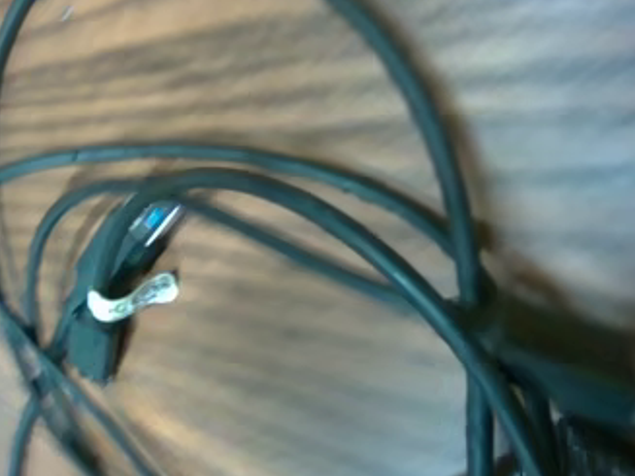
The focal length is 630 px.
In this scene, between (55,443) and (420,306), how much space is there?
13.8 cm

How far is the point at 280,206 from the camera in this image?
0.130 meters

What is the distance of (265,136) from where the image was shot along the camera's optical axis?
0.129 m

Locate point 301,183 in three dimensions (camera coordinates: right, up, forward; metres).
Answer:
(-0.003, 0.011, 0.127)

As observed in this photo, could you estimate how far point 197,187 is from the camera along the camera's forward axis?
13.8 cm

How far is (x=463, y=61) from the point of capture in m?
0.106

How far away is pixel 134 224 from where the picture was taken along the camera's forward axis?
0.149 metres

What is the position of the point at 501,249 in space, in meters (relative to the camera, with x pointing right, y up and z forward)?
(0.030, -0.002, 0.109)

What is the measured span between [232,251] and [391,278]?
1.62 inches

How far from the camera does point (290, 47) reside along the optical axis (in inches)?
4.81

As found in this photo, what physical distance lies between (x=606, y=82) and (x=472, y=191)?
0.084 ft

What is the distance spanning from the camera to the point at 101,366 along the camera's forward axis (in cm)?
16.4

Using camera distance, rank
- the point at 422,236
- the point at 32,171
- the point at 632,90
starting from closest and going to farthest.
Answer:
the point at 632,90 → the point at 422,236 → the point at 32,171

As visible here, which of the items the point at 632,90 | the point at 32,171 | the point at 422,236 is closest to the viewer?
the point at 632,90

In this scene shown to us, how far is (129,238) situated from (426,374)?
0.251 feet

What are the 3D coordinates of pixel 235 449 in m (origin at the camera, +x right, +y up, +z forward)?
(-0.020, -0.050, 0.150)

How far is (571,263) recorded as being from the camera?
10.4cm

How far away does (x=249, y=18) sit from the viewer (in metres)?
0.126

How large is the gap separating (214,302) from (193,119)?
4.2cm

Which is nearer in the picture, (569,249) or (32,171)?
(569,249)

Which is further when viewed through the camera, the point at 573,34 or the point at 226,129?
the point at 226,129

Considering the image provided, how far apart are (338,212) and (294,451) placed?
0.056 m

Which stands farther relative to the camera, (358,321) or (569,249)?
(358,321)
